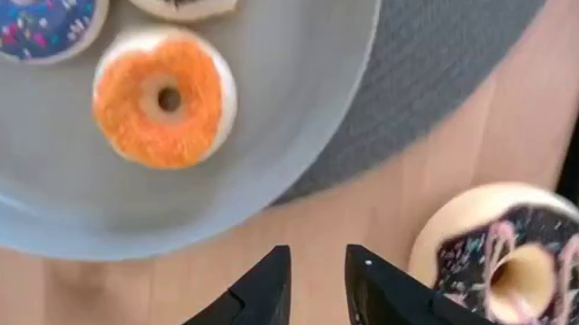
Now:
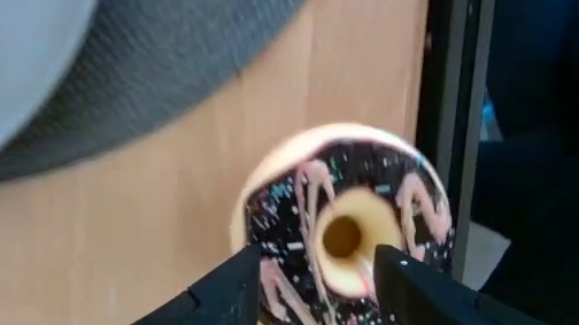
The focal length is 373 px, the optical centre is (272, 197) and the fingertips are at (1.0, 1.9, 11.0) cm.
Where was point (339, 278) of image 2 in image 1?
[500, 310]
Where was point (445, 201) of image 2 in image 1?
out of view
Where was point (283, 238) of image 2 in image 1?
[468, 279]
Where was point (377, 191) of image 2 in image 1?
[546, 247]
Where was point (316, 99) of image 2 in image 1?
[486, 154]
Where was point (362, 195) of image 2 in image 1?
[532, 249]
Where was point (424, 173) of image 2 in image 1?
out of view
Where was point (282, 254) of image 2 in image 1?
[466, 291]
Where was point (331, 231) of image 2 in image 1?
[496, 272]
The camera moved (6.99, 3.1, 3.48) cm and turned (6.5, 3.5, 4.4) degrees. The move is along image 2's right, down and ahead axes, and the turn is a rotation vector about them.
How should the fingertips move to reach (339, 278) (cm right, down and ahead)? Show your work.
In image 1: (500, 310)
Lens distortion: small
Corrected for the turn = (500, 310) rotated by (-6.5, -3.5, -4.4) degrees = (487, 336)
Parallax in x = 487 - 339 = 148 px
Pixels from centre = 487 - 272 = 215 px
Depth = (focal length * move right - pixels from centre * move ahead) / parallax = (373 * 6.99 - 215 * 3.48) / 148 = (2607.27 - 748.2) / 148 = 1859.07 / 148 = 12.6 cm
Right of the camera = (x - centre x) * depth / focal length = (339 - 272) * 12.6 / 373 = 2.3 cm
Down from the camera = (y - centre y) * depth / focal length = (278 - 197) * 12.6 / 373 = 2.7 cm
From the fingertips = (right, down, depth) - fingertips = (2.3, 2.7, 12.6) - (1.0, 1.9, 11.0) = (1.3, 0.8, 1.6) cm
Is that point where the fingertips would close? maybe
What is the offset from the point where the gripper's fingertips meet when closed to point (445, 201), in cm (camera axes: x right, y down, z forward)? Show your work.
In image 1: out of view, so can't triangulate
Depth ≈ 12.2 cm
Right of the camera = (x - centre x) * depth / focal length = (445 - 272) * 12.2 / 373 = 5.7 cm
Down from the camera = (y - centre y) * depth / focal length = (201 - 197) * 12.2 / 373 = 0.1 cm
From the fingertips = (right, down, depth) - fingertips = (5.7, 0.1, 12.2) - (1.0, 1.9, 11.0) = (4.7, -1.8, 1.2) cm
Is that point where the fingertips would close? no
